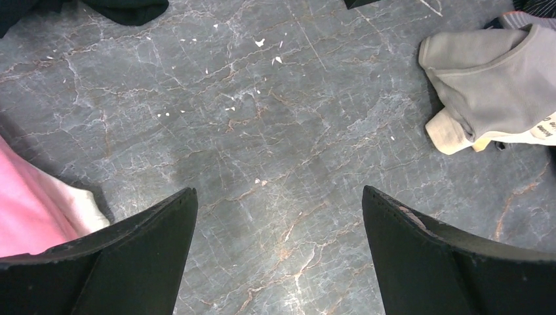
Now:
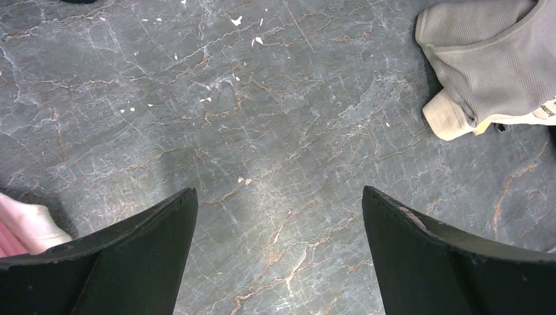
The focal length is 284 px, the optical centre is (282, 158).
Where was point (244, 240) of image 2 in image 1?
[258, 236]
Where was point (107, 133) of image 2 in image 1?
[145, 134]
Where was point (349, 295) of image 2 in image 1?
[354, 296]
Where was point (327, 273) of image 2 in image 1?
[333, 273]
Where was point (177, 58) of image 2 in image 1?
[207, 72]
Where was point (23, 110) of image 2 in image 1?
[79, 111]
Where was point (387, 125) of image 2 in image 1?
[392, 138]
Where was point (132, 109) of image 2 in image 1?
[167, 114]
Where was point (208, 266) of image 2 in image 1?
[224, 258]
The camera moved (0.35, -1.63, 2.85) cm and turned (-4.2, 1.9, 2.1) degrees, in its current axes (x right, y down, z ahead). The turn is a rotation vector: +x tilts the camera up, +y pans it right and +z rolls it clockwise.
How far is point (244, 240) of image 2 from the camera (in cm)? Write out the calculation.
Match in image 1: (258, 236)
Lens distortion: small
With the camera's turn undone = (258, 236) rotated by (4.2, -1.9, -2.1) degrees = (251, 215)
Shift in y = 215 - 240 = -25 px
Pixels from centre = 215 - 158 = 57 px
Depth = (focal length · move down - pixels from centre · move ahead) / shift = (284 · (-1.63) - 57 · 2.85) / (-25) = (-462.92 - 162.45) / (-25) = -625.37 / (-25) = 25.0 cm
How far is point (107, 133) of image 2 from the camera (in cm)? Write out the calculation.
Match in image 1: (145, 134)
Lens distortion: small
With the camera's turn undone = (145, 134) rotated by (4.2, -1.9, -2.1) degrees = (131, 118)
Shift in x = 131 - 107 = 24 px
Pixels from centre = 131 - 282 = -151 px
Depth = (focal length · move right - pixels from centre · move ahead) / shift = (284 · 0.35 - (-151) · 2.85) / 24 = (99.4 - (-430.35)) / 24 = 529.75 / 24 = 22.1 cm
